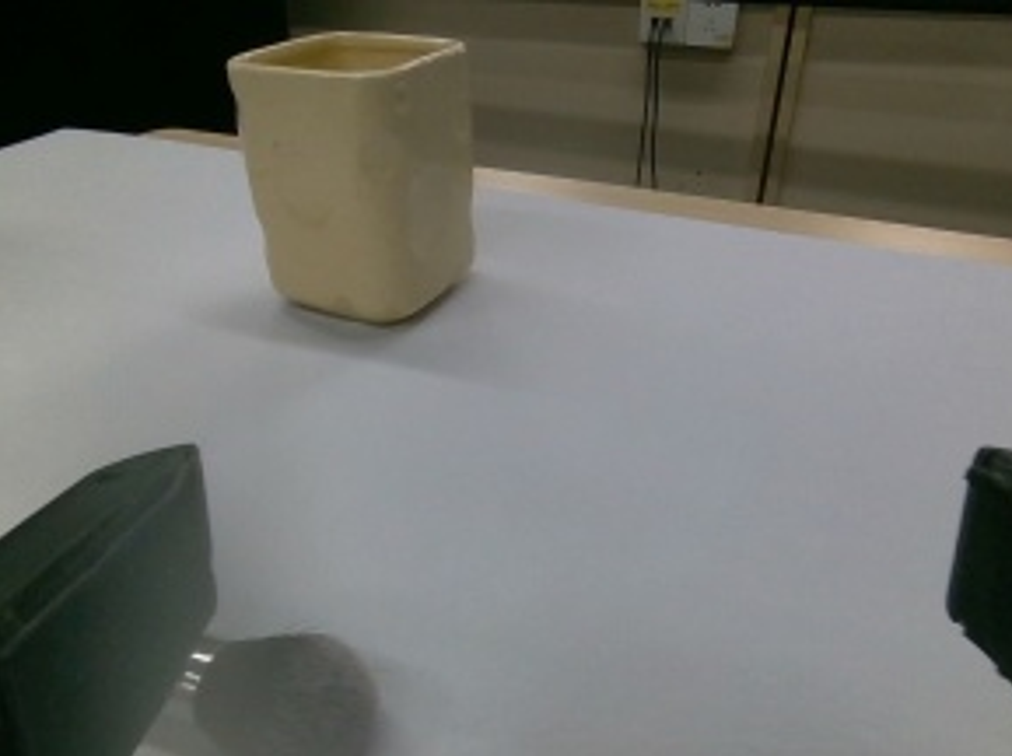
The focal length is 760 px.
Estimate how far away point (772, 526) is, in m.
0.238
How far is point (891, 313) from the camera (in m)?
0.350
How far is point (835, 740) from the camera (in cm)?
17.9
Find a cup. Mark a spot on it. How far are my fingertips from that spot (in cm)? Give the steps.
Where the fingertips would meet: at (570, 463), depth ≈ 11.2 cm
Cup: at (355, 96), depth ≈ 28.2 cm
Ahead = object depth - fingertip depth = 28.2 - 11.2 = 17.0 cm
Right of the fingertips ≈ -6.6 cm
Down from the fingertips ≈ -12.6 cm
Straight-line distance = sqrt(ahead^2 + right^2 + down^2) = sqrt(17.0^2 + (-6.6)^2 + (-12.6)^2) = 22.2 cm
